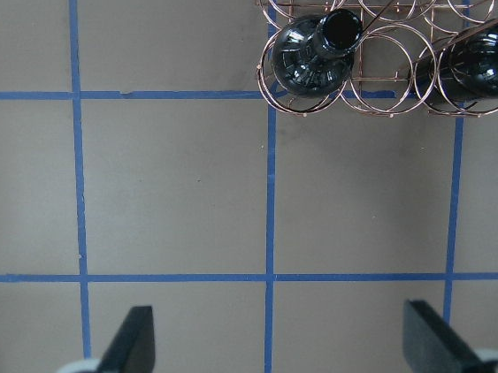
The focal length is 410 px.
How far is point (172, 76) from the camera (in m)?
0.508
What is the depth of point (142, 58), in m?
0.505
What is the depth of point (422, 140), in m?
0.520
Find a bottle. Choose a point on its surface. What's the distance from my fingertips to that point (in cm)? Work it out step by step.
Where the fingertips would meet: pixel (276, 311), depth ≈ 16.0 cm
Bottle: pixel (299, 57), depth ≈ 33.5 cm
Forward = object depth - fingertip depth = 33.5 - 16.0 = 17.5 cm
Right of the fingertips ≈ 3.1 cm
Down from the fingertips ≈ -14.3 cm
Distance = sqrt(forward^2 + right^2 + down^2) = sqrt(17.5^2 + 3.1^2 + (-14.3)^2) = 22.8 cm
